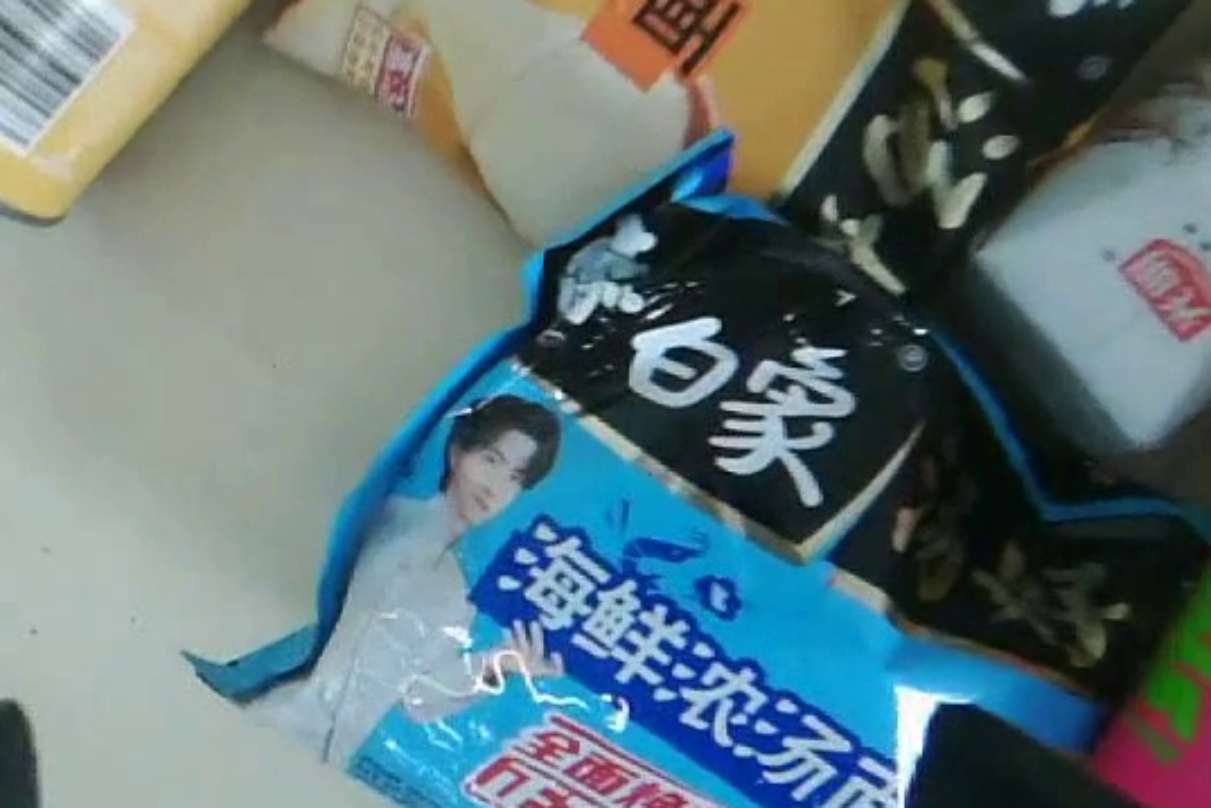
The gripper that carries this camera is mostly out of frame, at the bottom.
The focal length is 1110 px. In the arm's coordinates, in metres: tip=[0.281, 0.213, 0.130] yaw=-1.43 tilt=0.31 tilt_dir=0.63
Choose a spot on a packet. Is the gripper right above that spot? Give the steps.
Packet: at (670, 644)
Where the gripper would land: (534, 630)
Offset right in the image ≈ 0.024 m
Offset up in the image ≈ 0.000 m
Image right, in the arm's axes = (cos(yaw), sin(yaw)) = (cos(-1.43), sin(-1.43)) = (0.140, -0.990)
Image up, in the arm's axes = (-sin(yaw), cos(yaw)) = (0.990, 0.140)
Move = offset right × image right + offset up × image up = 0.024 × (0.140, -0.990) + 0.000 × (0.990, 0.140) = (0.003, -0.024) m
Target = tip + move = (0.281, 0.213) + (0.003, -0.024) = (0.284, 0.189) m
Distance to move = √(0.003² + (-0.024)²) = 0.024 m
Lined up (within 0.02 m)? 0.024 ≥ 0.02, so no
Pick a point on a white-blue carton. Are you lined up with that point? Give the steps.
White-blue carton: at (1099, 260)
Where the gripper would land: (534, 630)
Offset right in the image ≈ 0.094 m
Offset up in the image ≈ 0.065 m
Image right, in the arm's axes = (cos(yaw), sin(yaw)) = (cos(-1.43), sin(-1.43)) = (0.140, -0.990)
Image up, in the arm's axes = (-sin(yaw), cos(yaw)) = (0.990, 0.140)
Move = offset right × image right + offset up × image up = 0.094 × (0.140, -0.990) + 0.065 × (0.990, 0.140) = (0.078, -0.084) m
Target = tip + move = (0.281, 0.213) + (0.078, -0.084) = (0.359, 0.129) m
Distance to move = √(0.078² + (-0.084)²) = 0.115 m
Lined up (within 0.02 m)? 0.115 ≥ 0.02, so no
